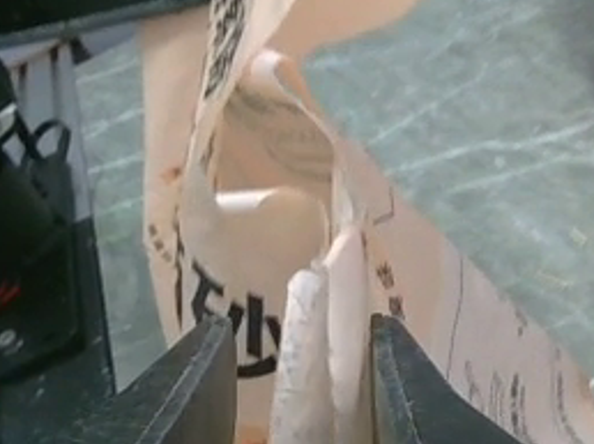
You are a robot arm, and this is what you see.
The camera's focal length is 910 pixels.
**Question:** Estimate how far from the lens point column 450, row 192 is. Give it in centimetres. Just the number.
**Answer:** 44.8

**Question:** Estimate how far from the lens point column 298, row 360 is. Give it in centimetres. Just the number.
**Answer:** 13.1

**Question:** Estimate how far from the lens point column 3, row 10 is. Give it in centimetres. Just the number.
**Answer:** 30.9

